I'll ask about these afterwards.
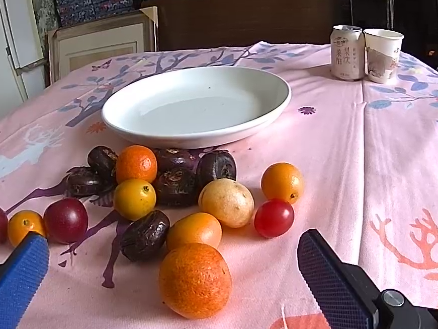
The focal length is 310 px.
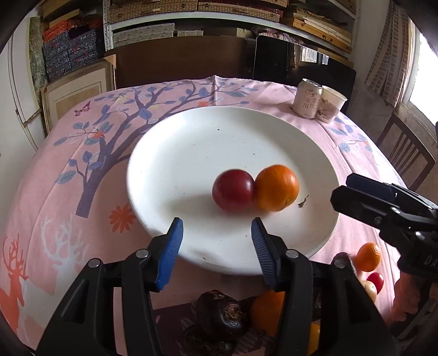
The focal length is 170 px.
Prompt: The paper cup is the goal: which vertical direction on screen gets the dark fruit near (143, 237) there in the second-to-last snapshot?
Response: Up

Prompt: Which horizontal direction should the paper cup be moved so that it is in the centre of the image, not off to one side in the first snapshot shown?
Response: Left

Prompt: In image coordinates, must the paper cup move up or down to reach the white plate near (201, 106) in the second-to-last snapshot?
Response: Down

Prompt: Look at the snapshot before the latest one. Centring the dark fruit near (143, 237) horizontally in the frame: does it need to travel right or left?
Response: Right

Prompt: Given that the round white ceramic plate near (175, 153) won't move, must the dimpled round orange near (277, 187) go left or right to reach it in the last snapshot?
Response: Left

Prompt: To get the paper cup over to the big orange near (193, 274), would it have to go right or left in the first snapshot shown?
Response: Left

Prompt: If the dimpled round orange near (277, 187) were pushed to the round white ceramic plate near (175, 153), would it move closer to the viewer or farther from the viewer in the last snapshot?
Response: Farther

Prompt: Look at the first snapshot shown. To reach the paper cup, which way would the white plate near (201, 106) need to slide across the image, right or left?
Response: Right

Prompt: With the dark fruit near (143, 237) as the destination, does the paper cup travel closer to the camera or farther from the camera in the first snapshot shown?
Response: Closer

